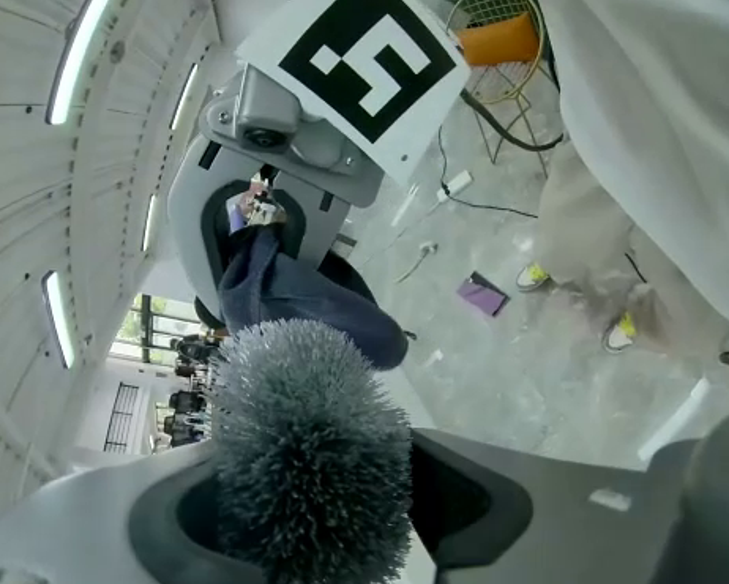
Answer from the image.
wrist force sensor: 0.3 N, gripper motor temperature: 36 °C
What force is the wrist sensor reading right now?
The wrist force sensor is reading 0.3 N.
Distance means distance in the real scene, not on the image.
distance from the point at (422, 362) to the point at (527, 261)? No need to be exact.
The point at (422, 362) and the point at (527, 261) sit about 0.80 m from each other.
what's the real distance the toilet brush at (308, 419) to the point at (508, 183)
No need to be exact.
The toilet brush at (308, 419) and the point at (508, 183) sit about 1.52 m from each other.
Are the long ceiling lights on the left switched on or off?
Switched on
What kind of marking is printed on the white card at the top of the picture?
A black-and-white square fiducial marker
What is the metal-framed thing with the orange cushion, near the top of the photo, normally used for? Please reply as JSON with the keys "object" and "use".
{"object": "chair", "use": "sitting on"}
